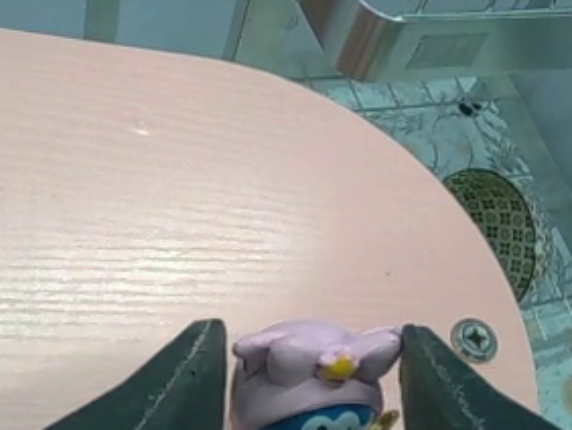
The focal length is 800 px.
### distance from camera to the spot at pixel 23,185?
Looks like 19.9 cm.

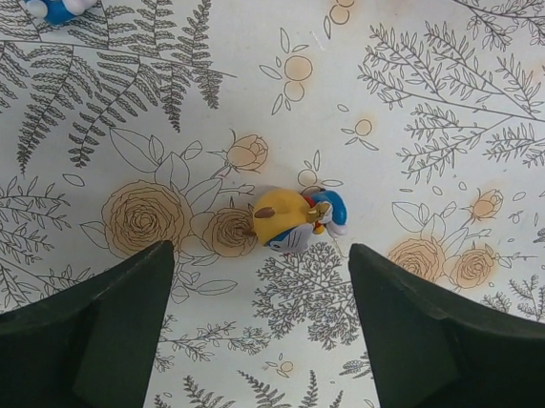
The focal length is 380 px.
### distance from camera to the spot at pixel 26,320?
Looks like 7.1 cm.

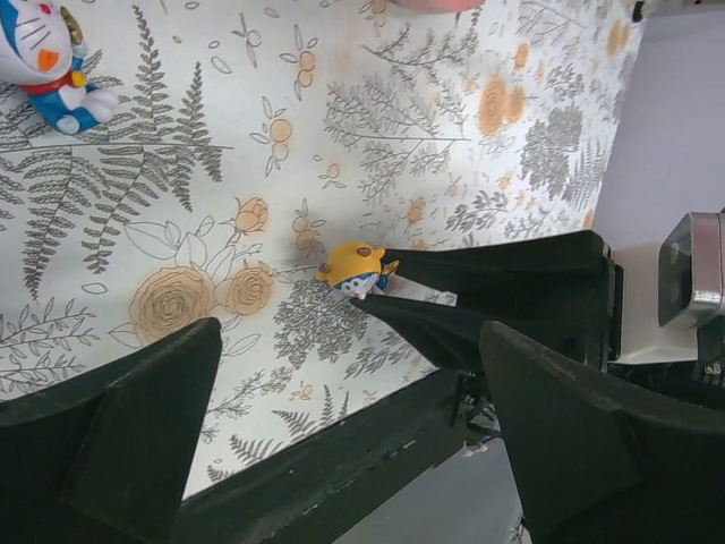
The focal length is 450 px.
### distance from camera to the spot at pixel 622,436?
Looks like 7.1 cm.

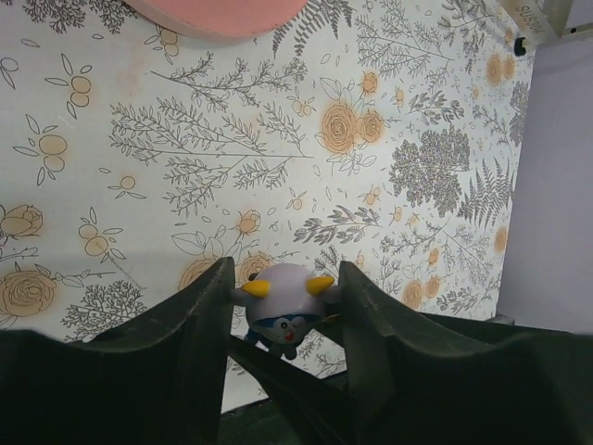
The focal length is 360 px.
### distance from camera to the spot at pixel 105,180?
Looks like 21.3 cm.

